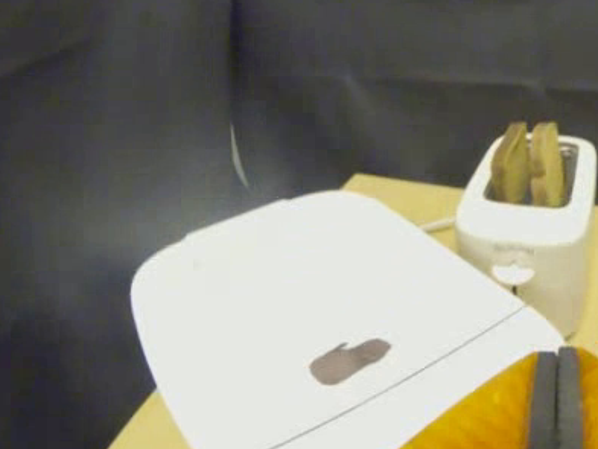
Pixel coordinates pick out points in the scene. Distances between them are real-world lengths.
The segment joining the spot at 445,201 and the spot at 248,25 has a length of 60.3 cm.
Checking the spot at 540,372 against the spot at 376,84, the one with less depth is the spot at 540,372.
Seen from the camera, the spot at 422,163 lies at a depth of 93.0 cm.
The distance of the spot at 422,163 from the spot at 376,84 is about 19.8 cm.
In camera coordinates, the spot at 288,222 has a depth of 48.0 cm.
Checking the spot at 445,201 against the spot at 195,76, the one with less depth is the spot at 445,201.
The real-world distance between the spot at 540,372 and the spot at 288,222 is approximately 37.2 cm.
